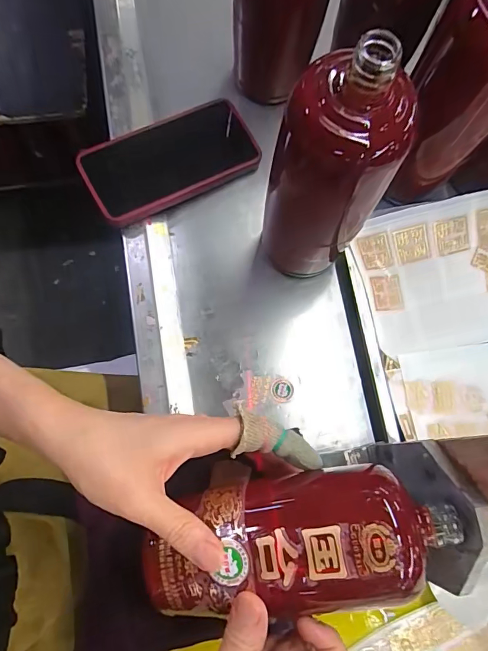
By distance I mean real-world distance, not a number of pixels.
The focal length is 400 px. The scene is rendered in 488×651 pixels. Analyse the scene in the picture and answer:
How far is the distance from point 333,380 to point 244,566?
0.199 meters

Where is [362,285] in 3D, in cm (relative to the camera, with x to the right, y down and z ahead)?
(11.0, -3.3, 38.7)

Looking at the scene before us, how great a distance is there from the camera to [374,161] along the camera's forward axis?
26.6cm

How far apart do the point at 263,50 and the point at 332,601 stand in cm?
48.4

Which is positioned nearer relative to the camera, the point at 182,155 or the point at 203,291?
the point at 203,291

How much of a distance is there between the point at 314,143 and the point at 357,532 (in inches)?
9.23

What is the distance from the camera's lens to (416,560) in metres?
0.220

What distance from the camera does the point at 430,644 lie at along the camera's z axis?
0.294 m

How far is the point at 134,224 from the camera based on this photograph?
403 mm

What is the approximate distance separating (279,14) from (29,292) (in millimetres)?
945

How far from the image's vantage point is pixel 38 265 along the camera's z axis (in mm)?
1137

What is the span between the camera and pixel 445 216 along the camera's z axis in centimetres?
41.0

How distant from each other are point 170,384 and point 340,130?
0.742 ft

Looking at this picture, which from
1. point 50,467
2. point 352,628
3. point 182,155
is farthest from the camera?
point 182,155

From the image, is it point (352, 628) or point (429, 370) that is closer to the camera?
point (352, 628)

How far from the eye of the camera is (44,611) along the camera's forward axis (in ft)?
1.017

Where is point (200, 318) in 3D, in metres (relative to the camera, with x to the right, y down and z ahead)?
(-0.042, -0.003, 0.384)

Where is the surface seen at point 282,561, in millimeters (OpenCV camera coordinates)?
(21, 131, 206)

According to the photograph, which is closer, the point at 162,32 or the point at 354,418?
the point at 354,418

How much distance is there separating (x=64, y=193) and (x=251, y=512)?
43.82 inches

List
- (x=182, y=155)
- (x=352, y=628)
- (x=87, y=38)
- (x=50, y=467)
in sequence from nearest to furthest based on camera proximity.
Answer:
(x=352, y=628), (x=50, y=467), (x=182, y=155), (x=87, y=38)

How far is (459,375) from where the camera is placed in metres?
0.378

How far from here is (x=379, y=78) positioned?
24.2cm
